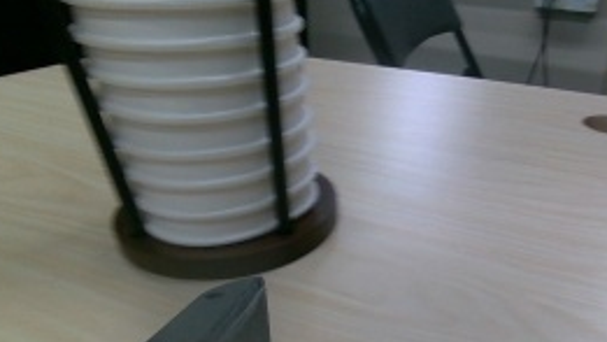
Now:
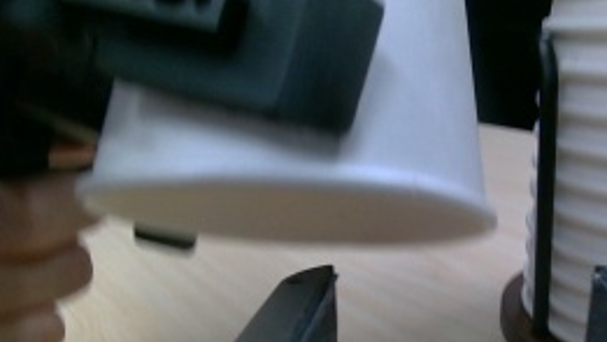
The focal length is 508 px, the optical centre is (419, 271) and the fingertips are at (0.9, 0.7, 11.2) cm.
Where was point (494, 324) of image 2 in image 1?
[106, 237]
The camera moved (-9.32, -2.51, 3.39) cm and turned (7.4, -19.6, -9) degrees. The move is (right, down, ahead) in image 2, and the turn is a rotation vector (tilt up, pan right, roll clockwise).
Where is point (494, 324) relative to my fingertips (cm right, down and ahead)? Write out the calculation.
Match in image 1: (106, 237)
Lens distortion: small
Without the rotation = (106, 237) rotated by (-7.4, 19.6, 9) degrees = (314, 274)
Shift in x = 314 - 494 = -180 px
Pixels from centre = 314 - 419 = -105 px
Depth = (focal length * move right - pixels from centre * move ahead) / shift = (508 * (-9.32) - (-105) * 3.39) / (-180) = (-4734.56 - (-355.95)) / (-180) = -4378.61 / (-180) = 24.3 cm
Right of the camera = (x - centre x) * depth / focal length = (494 - 419) * 24.3 / 508 = 3.6 cm
Down from the camera = (y - centre y) * depth / focal length = (324 - 271) * 24.3 / 508 = 2.5 cm
From the fingertips = (right, down, depth) - fingertips = (3.6, 2.5, 24.3) - (0.9, 0.7, 11.2) = (2.7, 1.8, 13.1) cm
Between the fingers? no
